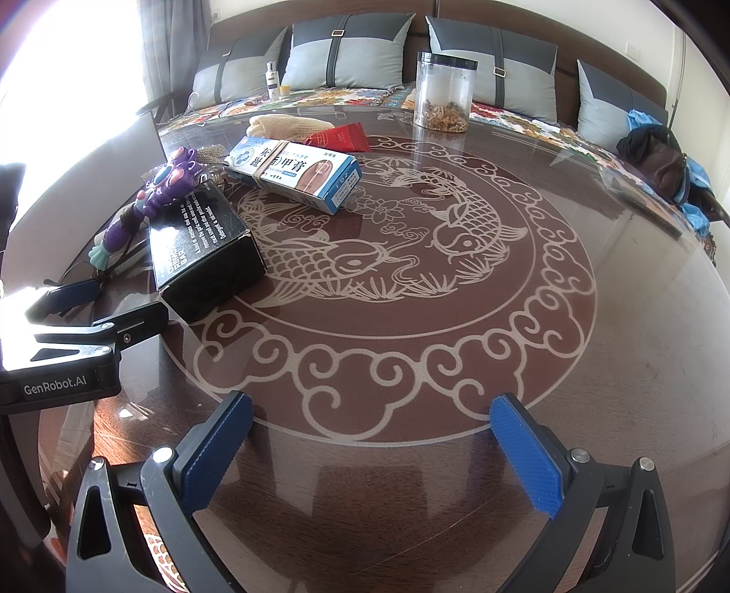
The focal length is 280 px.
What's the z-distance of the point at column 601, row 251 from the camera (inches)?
7.2in
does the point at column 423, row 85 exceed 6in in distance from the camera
yep
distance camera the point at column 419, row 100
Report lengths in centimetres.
31.9cm
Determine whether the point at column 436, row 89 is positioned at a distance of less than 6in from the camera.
nope
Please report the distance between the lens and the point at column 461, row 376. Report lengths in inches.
4.8in
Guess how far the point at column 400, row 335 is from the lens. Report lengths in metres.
0.135m
